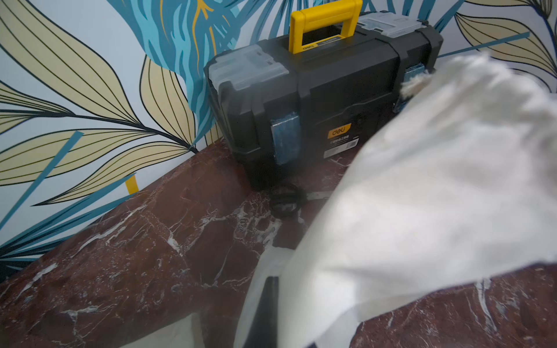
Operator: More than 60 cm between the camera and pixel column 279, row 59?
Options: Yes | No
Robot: No
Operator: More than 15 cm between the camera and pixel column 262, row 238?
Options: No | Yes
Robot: Yes
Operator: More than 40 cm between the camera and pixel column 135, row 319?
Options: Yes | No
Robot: No
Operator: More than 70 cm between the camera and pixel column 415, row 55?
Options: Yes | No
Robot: No
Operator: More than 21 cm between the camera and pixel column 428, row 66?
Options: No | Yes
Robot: Yes
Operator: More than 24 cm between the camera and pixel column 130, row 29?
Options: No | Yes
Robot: Yes
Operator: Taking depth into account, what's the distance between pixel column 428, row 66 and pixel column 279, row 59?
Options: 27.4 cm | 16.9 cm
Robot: 27.4 cm
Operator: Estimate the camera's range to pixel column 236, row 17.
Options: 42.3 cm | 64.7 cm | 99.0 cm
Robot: 42.3 cm
